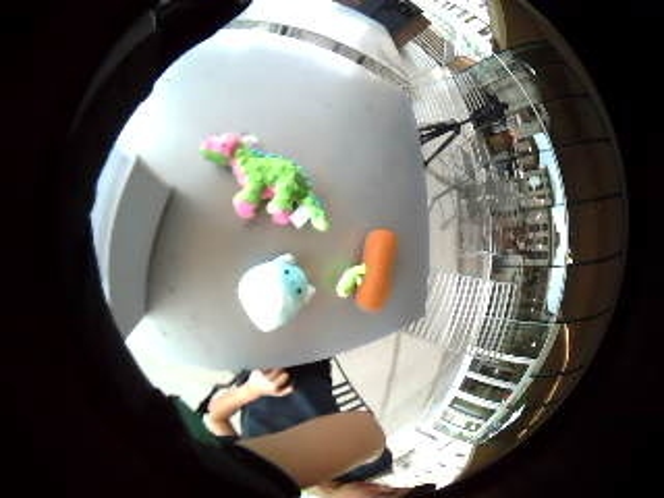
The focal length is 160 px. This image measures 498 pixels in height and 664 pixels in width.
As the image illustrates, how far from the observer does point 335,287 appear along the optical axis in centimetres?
37.8

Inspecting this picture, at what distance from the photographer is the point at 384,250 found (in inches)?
14.67
